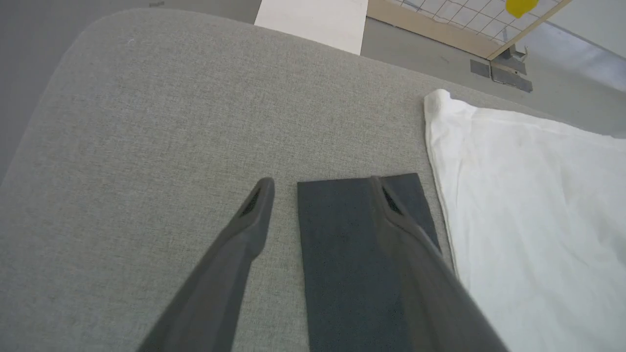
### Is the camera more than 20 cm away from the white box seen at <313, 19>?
yep

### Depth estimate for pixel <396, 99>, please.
I'd estimate 24.0 cm.

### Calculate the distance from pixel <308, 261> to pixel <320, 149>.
9.1 cm or so.

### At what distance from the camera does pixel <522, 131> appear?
Roughly 25.9 cm.

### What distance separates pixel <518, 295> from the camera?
It's roughly 20.4 cm from the lens.

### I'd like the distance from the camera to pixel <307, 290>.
I'd estimate 17.4 cm.

